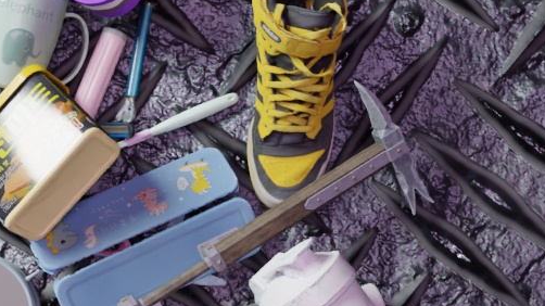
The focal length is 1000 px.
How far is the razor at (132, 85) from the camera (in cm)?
99.0
